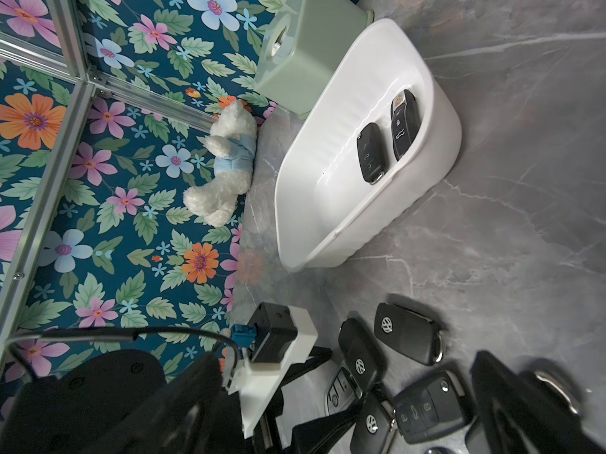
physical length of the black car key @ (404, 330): 6.3 cm.
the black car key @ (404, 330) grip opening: 3.5 cm.
